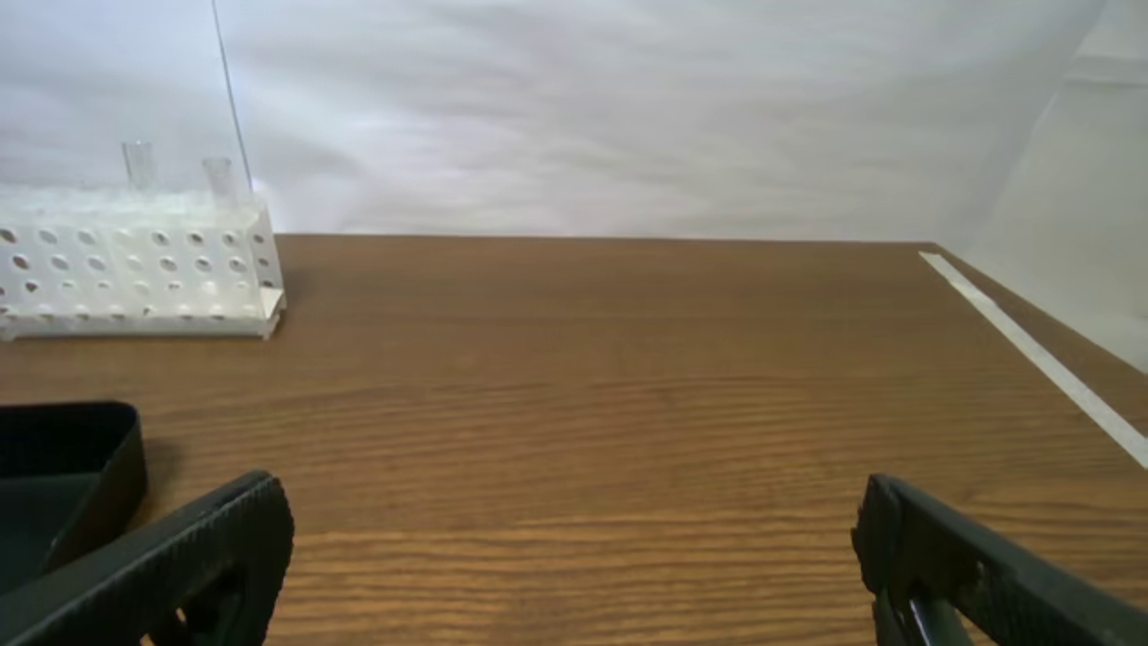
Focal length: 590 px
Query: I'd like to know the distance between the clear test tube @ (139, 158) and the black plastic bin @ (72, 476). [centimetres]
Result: 34.7
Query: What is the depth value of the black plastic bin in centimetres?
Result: 30.6
